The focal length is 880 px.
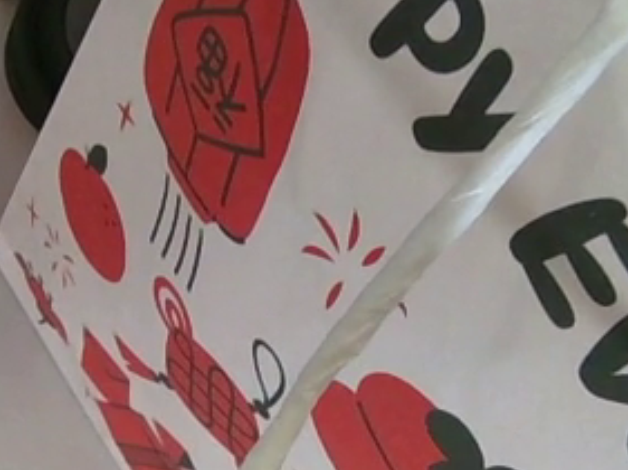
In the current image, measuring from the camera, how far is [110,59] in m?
0.198

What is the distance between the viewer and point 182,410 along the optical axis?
9.76 inches

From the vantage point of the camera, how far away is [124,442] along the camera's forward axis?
11.68 inches

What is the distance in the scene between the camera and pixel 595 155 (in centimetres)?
10.5

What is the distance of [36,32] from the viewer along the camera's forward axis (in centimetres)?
33.7

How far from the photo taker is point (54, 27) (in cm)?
33.4

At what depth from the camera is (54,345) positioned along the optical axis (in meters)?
0.307

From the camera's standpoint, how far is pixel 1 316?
1.022ft

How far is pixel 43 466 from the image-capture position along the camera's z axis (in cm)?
30.0
